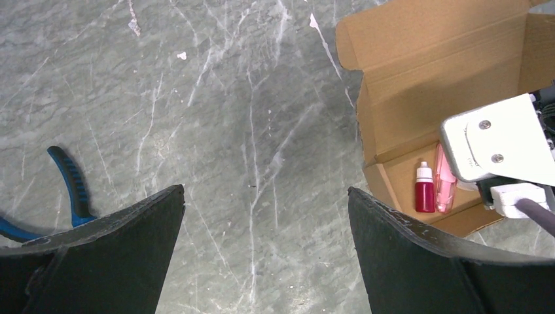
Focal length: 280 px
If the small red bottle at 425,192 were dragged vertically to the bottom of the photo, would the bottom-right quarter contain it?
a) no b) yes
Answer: b
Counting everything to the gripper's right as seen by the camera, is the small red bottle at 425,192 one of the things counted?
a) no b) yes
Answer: b
